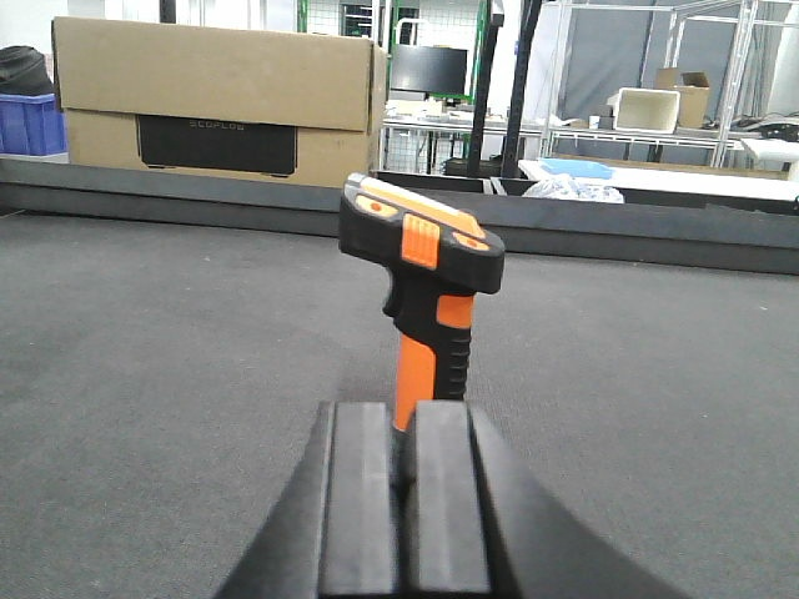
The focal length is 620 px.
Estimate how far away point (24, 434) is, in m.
0.403
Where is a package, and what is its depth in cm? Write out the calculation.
Position in the image: (281, 106)
Opposite edges: (210, 175), (222, 28)
Apparent span = sqrt((222 - 210)^2 + (175 - 28)^2) = 147 px
Actual span ≈ 21.5 cm
Distance from the camera = focal length * actual span / apparent span = 620 * 21.5 / 147 = 90.7 cm
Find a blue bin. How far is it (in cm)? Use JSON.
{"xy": [31, 124], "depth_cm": 157.4}
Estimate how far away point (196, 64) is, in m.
0.910
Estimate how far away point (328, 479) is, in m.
0.092
